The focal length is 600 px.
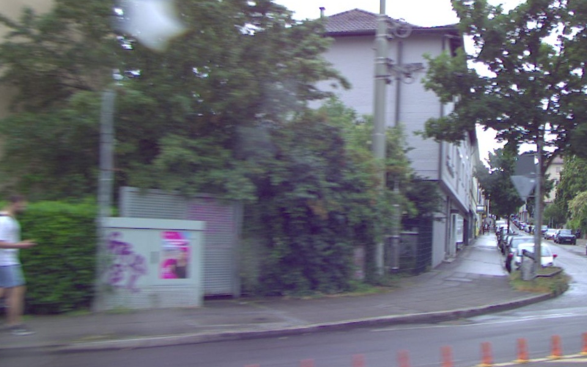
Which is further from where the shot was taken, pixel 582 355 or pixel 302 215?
pixel 302 215

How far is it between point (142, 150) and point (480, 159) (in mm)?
51109

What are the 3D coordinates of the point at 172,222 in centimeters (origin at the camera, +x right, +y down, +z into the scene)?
(-219, 69, 1115)

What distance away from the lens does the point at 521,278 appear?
1675cm

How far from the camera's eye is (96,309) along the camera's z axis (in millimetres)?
10297

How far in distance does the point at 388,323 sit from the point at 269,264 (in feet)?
11.9

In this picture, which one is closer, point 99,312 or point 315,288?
point 99,312

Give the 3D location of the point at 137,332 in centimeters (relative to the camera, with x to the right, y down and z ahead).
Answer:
(-217, 201, 849)

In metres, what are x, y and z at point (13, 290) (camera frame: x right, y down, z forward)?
(-3.96, 1.48, 8.75)

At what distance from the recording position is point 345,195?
13839 millimetres

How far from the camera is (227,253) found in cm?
1276

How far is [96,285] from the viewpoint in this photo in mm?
10388

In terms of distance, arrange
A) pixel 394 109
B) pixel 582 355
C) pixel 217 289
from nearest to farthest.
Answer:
pixel 582 355, pixel 217 289, pixel 394 109

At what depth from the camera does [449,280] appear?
55.8 ft

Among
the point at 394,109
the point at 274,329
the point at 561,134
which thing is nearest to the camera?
the point at 274,329

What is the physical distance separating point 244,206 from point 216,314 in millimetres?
3471

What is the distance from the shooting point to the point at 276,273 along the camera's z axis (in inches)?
524

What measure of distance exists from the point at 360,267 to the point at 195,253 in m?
5.85

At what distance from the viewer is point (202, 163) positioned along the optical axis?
43.9 ft

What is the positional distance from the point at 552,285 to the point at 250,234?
362 inches

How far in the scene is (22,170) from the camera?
12174 millimetres

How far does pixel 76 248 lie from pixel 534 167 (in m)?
12.9

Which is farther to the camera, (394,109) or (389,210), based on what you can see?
(394,109)
